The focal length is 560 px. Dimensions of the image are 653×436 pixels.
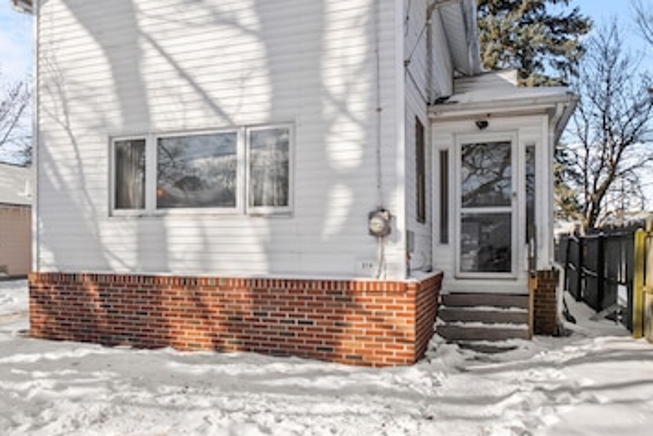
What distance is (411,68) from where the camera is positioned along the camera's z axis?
6.53 meters

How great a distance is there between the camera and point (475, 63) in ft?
38.2

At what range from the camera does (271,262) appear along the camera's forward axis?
6.46 m

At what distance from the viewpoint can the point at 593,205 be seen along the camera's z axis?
23489mm

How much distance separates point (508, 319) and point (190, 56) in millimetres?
5160

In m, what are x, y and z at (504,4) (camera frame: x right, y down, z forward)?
(7.03, -8.56, 22.54)

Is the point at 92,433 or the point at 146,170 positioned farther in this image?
the point at 146,170

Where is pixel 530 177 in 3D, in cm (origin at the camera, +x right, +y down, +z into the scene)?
(273, -57, 785)

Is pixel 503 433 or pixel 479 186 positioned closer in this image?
pixel 503 433

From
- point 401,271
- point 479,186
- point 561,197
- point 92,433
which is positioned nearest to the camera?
point 92,433

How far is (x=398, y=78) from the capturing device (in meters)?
6.03

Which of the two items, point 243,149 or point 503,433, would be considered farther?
point 243,149

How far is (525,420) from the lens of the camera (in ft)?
14.4

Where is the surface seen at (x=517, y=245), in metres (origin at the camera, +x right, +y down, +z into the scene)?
(2.54, 0.35, 7.85)

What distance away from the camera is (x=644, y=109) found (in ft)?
76.3

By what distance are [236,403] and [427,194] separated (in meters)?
4.23

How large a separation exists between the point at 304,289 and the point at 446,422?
2284 millimetres

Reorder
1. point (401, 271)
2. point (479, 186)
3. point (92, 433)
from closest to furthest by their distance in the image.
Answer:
1. point (92, 433)
2. point (401, 271)
3. point (479, 186)

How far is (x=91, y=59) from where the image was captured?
7182mm

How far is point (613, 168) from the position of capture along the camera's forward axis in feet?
77.0

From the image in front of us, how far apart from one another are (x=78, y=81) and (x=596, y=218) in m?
22.3

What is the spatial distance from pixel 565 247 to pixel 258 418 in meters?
12.3

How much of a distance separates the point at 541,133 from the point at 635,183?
20.7 metres
